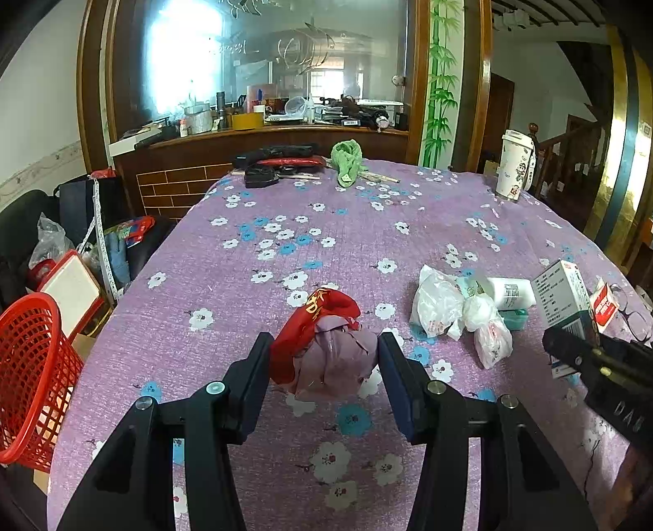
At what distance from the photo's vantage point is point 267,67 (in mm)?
726

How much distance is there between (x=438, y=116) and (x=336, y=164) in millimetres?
636

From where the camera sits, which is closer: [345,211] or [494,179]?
[345,211]

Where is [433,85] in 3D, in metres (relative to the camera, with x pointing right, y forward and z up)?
(0.417, 0.744, 0.709)

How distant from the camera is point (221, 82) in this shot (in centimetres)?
75.4

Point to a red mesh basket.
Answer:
[26, 382]

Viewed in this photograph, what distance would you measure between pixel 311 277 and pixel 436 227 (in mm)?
217

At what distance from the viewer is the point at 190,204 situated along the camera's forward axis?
0.864 meters

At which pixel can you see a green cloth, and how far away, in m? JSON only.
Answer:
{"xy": [348, 163], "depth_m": 0.503}

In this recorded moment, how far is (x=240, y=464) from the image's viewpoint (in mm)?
108

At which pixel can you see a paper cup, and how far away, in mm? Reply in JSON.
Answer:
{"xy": [512, 171], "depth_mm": 483}

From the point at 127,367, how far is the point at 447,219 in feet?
1.500

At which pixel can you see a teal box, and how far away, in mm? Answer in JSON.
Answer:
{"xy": [514, 318], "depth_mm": 186}

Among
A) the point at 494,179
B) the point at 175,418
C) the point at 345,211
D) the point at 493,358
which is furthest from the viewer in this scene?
the point at 494,179

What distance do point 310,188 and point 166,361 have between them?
0.381m

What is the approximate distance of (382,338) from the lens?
0.366 ft

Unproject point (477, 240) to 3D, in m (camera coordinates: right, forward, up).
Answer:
(0.228, 0.335, 0.040)

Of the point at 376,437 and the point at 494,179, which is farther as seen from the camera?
the point at 494,179

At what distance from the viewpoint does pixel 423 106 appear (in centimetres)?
69.6

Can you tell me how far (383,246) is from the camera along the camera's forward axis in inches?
11.83

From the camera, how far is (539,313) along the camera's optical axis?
0.686 ft
